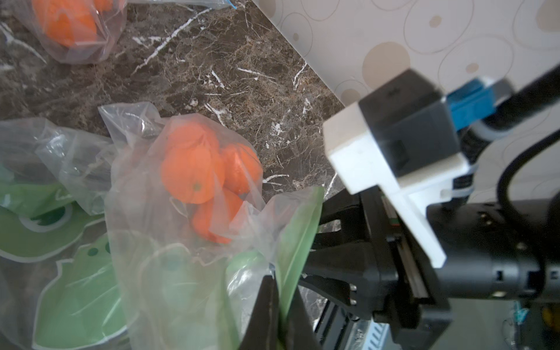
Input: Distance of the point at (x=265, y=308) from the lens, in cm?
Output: The point at (x=265, y=308) sits about 7.2 centimetres away.
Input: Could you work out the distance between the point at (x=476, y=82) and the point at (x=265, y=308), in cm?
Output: About 11.6 centimetres apart.
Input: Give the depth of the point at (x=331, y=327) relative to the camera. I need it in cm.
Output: Roughly 33.1 centimetres.
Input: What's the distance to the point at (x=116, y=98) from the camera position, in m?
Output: The camera is 0.296 metres from the point at (x=116, y=98).
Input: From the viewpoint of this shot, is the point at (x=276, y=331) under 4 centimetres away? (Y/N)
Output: N
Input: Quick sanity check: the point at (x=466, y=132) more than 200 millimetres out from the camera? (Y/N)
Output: N
